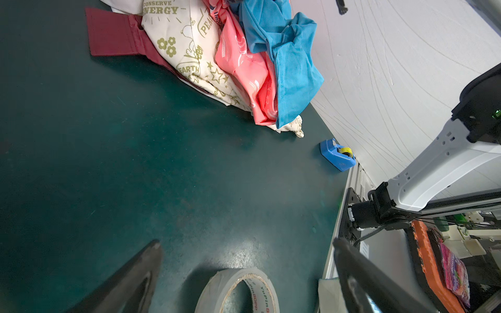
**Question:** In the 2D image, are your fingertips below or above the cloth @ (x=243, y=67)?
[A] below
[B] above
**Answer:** A

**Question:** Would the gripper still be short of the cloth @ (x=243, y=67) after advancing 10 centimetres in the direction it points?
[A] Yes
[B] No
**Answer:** A

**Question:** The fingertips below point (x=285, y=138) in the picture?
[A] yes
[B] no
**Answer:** A

